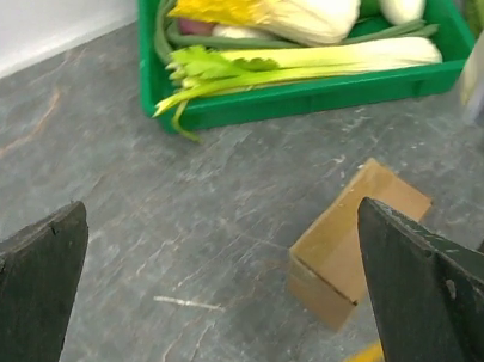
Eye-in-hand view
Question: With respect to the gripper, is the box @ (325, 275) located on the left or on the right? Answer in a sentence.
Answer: Relative to the gripper, the box @ (325, 275) is on the right.

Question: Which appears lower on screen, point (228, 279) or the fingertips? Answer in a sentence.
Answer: In the shot, point (228, 279) appears lower than the fingertips.

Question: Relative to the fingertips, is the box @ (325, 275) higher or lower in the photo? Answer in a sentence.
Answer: In the photo, the box @ (325, 275) appears lower than the fingertips.

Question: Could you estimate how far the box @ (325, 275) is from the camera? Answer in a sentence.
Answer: From the viewpoint of this photo, the box @ (325, 275) is 0.347 m away.

